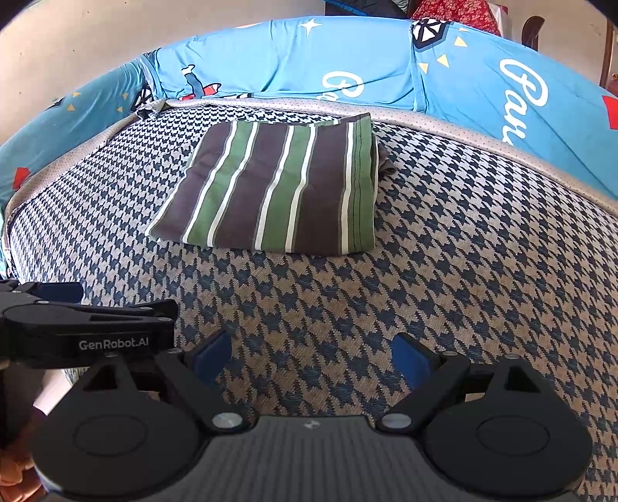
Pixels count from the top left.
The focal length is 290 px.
Check whether the surface at x=467, y=337 lies at a greater depth than the surface at x=174, y=243.
No
Check whether the surface at x=302, y=256 lies at a greater depth than the surface at x=346, y=123.
No
Check whether the surface at x=505, y=207 lies at a greater depth than the surface at x=408, y=42.
No
Quick one: depth of the surface at x=356, y=56? Answer in inches. Tell me briefly.
It's 14.7 in away.
Next, the distance between the surface at x=408, y=42 and the surface at x=356, y=56. Answer in inches. Tell me briefly.
My estimate is 3.6 in.
What is the direct line distance between the surface at x=174, y=243 and the surface at x=505, y=207? Answer in inches. Tell me briefly.
Just about 14.1 in.
